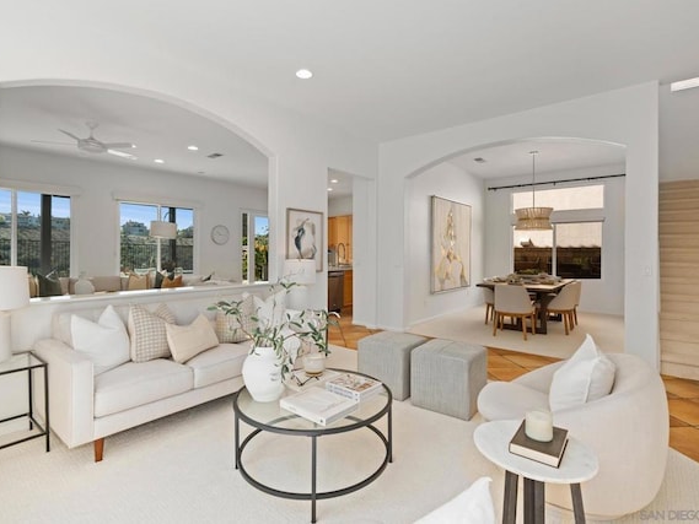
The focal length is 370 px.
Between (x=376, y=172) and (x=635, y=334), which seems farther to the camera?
(x=376, y=172)

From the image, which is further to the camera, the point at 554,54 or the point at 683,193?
the point at 683,193

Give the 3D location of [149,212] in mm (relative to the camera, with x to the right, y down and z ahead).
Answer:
(-4136, -1016, 7665)

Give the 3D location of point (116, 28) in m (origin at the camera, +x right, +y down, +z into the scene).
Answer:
(-1.83, -1.83, 2.91)

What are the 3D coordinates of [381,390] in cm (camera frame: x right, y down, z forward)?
(19, 77, 225)

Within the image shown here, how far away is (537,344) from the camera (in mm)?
5067

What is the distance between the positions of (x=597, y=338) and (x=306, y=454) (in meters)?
5.02

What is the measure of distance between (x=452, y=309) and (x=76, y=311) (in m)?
6.37

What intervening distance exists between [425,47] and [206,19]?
69.4 inches

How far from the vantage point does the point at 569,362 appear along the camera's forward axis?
210 cm

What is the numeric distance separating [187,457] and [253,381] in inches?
28.6

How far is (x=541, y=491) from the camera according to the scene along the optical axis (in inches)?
49.3

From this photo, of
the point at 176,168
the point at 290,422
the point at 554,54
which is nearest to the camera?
the point at 290,422

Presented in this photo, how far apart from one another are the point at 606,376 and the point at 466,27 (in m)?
2.64

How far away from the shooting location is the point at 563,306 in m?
5.65

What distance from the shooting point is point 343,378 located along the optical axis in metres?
2.34

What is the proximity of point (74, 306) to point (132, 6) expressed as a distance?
2256 millimetres

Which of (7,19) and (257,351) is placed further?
(7,19)

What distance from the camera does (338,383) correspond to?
87.9 inches

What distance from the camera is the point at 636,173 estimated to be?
392cm

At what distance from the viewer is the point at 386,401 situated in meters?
2.19

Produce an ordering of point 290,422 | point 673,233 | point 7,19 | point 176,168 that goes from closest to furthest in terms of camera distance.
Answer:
point 290,422
point 7,19
point 673,233
point 176,168

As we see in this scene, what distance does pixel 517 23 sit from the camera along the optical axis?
2.87 metres
